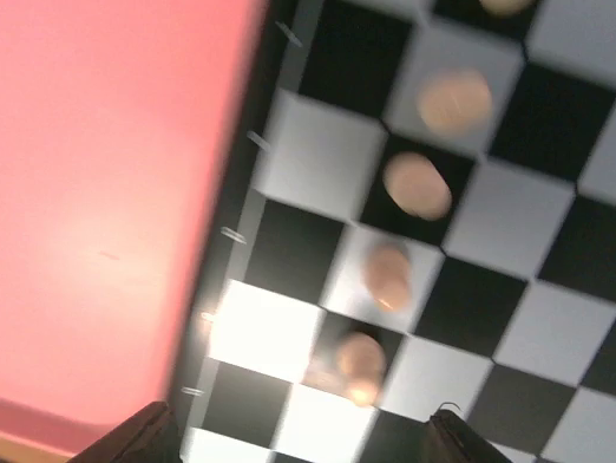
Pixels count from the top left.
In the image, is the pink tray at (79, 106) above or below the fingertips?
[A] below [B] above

B

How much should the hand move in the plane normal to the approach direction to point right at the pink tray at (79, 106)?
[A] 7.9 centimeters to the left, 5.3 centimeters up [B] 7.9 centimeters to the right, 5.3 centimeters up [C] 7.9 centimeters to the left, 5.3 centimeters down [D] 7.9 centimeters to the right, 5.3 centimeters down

A

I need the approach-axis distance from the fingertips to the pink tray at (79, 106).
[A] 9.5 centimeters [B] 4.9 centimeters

A

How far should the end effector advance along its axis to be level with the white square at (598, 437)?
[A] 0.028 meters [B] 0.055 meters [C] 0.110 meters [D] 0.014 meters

B

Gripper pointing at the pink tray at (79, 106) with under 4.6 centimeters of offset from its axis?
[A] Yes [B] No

B

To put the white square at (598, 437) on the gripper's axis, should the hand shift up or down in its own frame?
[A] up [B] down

B

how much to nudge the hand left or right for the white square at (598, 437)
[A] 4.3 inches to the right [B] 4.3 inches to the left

A

